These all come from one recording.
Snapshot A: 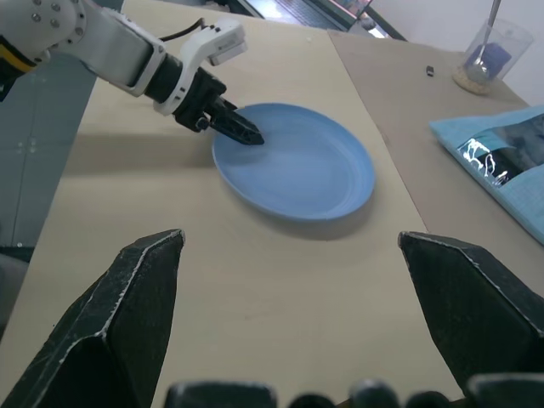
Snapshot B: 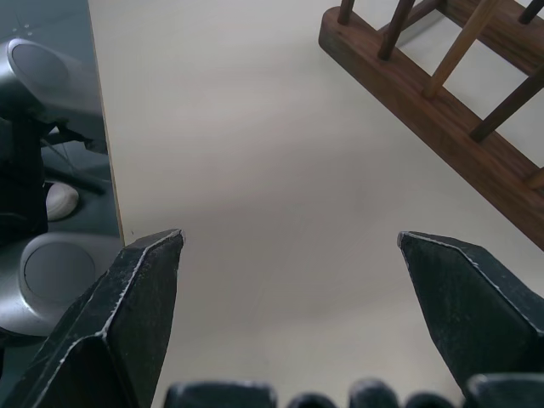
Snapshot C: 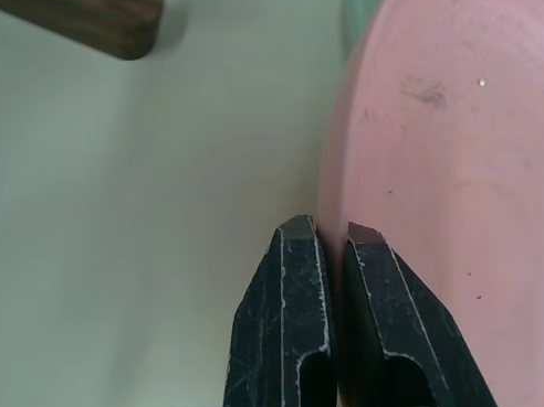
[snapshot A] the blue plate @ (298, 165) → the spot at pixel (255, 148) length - 5.6 centimeters
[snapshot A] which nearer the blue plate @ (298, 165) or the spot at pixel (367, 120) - The blue plate @ (298, 165)
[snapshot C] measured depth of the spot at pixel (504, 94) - 15.2 centimeters
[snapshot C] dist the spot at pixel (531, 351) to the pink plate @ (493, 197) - 5.3 centimeters
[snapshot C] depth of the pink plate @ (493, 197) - 14.4 centimeters
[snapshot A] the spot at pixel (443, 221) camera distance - 40.1 centimeters
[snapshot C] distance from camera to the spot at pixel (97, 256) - 13.7 centimeters
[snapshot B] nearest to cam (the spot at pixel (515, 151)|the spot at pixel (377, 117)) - The spot at pixel (515, 151)
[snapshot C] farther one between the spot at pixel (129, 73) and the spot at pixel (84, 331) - The spot at pixel (129, 73)
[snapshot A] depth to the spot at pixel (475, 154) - 44.9 centimeters
